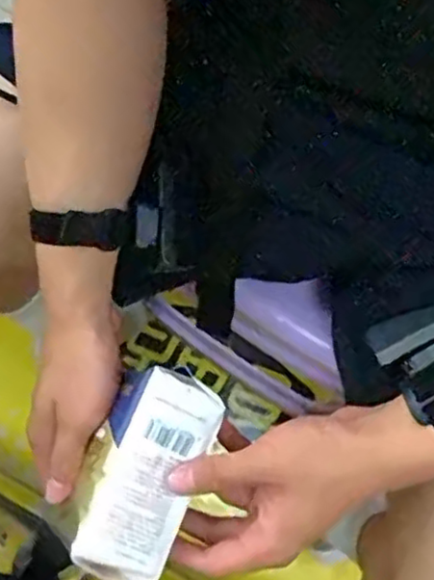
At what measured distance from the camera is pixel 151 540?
41.1cm

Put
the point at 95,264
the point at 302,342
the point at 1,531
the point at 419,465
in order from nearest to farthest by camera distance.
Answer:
the point at 419,465, the point at 95,264, the point at 302,342, the point at 1,531

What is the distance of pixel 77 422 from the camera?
438 millimetres

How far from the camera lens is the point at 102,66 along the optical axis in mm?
408

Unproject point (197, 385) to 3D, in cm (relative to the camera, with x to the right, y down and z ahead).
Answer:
(-1.2, 6.0, 43.6)

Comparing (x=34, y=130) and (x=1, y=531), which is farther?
(x=1, y=531)

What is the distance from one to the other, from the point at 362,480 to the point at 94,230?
0.723 ft

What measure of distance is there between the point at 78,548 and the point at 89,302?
0.149 meters

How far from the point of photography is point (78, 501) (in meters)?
0.430

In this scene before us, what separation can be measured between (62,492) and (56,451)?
0.031 metres

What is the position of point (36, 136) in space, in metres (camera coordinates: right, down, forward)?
(-0.115, -0.098, 0.425)

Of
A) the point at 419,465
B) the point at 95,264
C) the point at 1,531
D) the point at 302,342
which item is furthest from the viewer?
the point at 1,531

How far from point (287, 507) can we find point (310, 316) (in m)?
0.217

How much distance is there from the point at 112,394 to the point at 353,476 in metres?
0.159

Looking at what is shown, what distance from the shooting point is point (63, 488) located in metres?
0.453

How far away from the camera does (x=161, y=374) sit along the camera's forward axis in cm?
42.5

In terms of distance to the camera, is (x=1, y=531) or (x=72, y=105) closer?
(x=72, y=105)

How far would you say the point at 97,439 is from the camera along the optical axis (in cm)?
43.2

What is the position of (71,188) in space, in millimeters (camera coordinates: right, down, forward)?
(-91, -64, 422)

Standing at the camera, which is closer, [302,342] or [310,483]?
[310,483]

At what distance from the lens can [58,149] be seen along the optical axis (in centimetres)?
41.7

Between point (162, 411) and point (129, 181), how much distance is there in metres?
0.148

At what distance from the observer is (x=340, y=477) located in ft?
1.322
